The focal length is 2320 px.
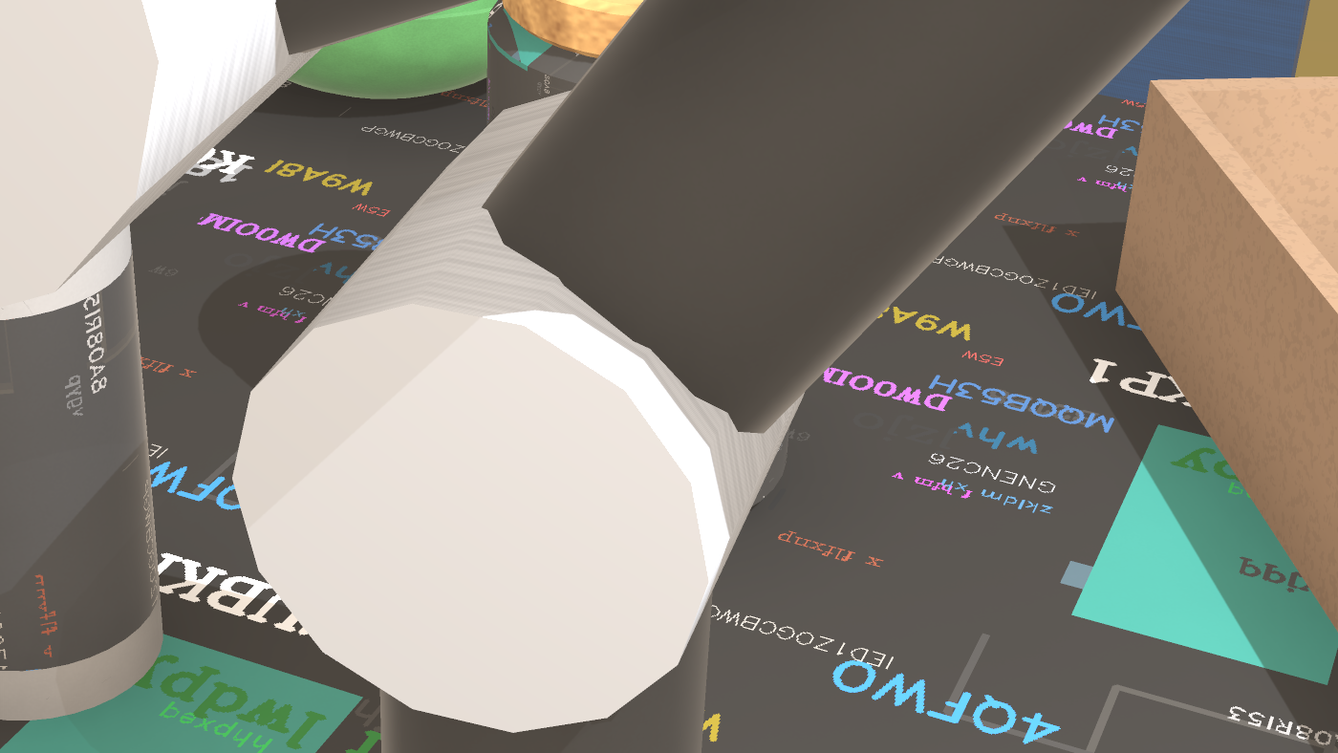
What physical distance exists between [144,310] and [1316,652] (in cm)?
36.5

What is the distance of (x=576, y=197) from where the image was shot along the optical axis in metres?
0.355

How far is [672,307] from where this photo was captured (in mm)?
351

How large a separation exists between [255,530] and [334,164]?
45.3 centimetres

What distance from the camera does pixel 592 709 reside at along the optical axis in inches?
14.87

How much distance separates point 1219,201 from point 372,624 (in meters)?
0.372

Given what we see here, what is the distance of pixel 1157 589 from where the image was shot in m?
0.622

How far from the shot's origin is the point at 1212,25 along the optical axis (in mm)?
2337

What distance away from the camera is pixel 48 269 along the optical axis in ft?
0.870

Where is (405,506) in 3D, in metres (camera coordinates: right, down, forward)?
(-0.042, 0.021, 0.368)

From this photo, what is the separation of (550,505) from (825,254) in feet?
0.192

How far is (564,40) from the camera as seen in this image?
56.1cm

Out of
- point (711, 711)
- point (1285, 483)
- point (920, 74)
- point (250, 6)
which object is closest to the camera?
point (250, 6)

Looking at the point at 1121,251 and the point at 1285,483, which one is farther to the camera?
the point at 1121,251

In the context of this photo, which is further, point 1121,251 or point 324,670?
point 1121,251

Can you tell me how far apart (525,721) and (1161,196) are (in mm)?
398

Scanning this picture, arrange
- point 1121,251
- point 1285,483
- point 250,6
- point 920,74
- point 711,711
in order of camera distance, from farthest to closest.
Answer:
point 1121,251
point 1285,483
point 711,711
point 920,74
point 250,6

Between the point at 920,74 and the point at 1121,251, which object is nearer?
the point at 920,74

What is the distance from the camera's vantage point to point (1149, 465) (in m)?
0.675

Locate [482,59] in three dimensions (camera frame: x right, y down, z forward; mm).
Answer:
(-67, -114, 836)

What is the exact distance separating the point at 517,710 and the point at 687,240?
0.088m

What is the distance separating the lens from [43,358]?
19.98 inches

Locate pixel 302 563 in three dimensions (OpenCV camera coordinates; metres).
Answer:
(-0.060, 0.031, 0.380)
